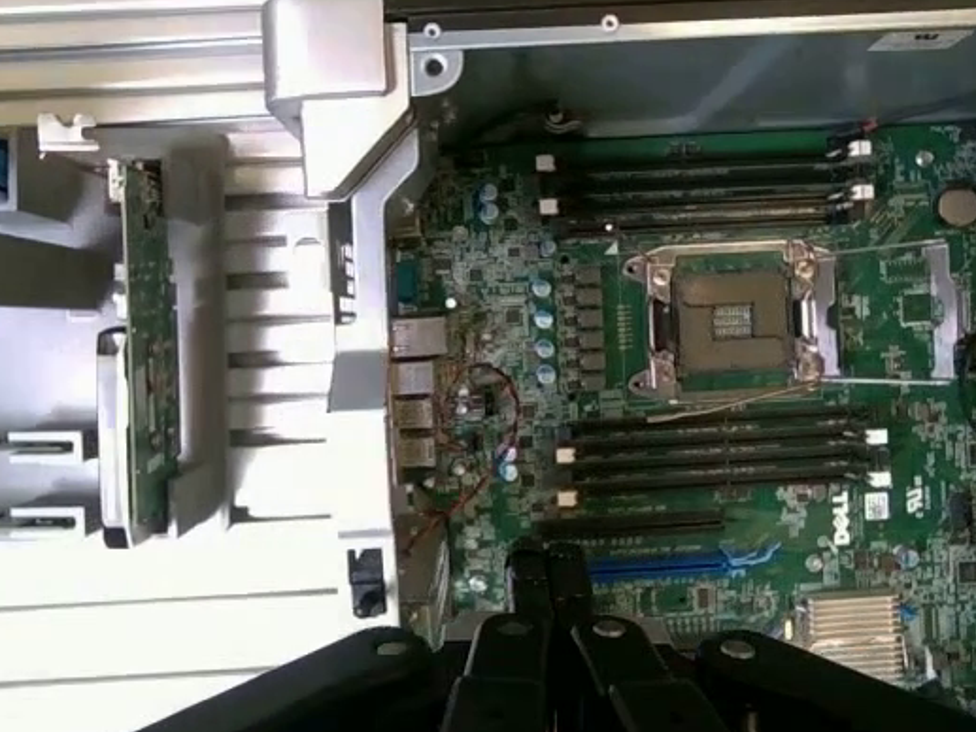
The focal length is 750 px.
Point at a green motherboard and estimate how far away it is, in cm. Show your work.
Location: (637, 366)
Endpoints: (428, 446), (969, 428)
Size in the image = √((969 - 428)² + (446 - 428)²) = 541 px
Real size ≈ 26.4 cm
Depth = focal length · real size / size in the image = 750 · 26.4 / 541 = 36.6 cm
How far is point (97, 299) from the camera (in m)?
0.37
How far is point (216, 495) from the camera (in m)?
0.37
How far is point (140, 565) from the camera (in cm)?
37.6
